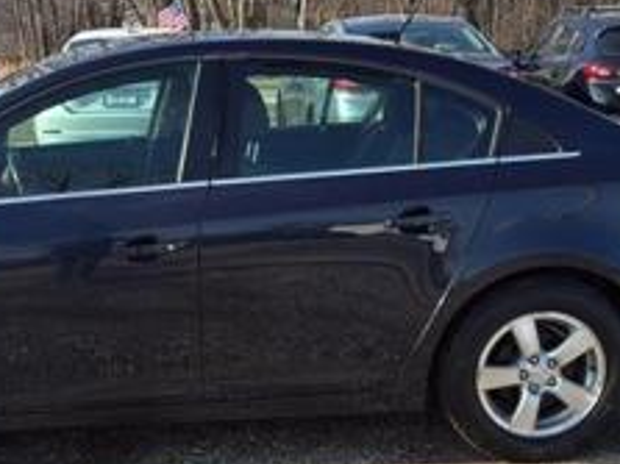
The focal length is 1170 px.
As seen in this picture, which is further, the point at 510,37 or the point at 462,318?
the point at 510,37

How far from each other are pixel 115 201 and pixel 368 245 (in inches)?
36.6

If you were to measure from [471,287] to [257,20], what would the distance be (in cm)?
2684

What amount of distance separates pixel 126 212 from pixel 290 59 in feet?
2.85

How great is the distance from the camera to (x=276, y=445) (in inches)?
183

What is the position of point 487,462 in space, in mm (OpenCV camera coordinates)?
(680, 891, 4557)

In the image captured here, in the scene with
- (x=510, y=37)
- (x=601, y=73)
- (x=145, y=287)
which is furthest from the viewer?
(x=510, y=37)

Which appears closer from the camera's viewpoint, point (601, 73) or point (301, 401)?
point (301, 401)

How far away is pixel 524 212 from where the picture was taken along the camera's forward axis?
444 centimetres

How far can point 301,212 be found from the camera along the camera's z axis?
4.25 m

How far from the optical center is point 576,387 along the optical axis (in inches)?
180

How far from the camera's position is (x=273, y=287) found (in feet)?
13.9

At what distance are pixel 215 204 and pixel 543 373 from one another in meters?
1.42

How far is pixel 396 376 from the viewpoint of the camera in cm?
443

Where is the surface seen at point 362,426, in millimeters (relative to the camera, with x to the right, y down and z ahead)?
(218, 814, 4895)

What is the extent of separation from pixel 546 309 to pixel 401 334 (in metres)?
0.56

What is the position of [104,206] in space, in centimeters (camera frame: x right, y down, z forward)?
(-73, -9, 412)

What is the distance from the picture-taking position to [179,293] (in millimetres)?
4157

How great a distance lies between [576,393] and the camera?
4.58 metres

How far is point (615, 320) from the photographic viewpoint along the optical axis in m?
4.58

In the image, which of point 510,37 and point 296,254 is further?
point 510,37

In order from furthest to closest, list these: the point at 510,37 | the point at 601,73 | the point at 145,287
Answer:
the point at 510,37, the point at 601,73, the point at 145,287

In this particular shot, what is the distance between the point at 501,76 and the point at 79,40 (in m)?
6.98
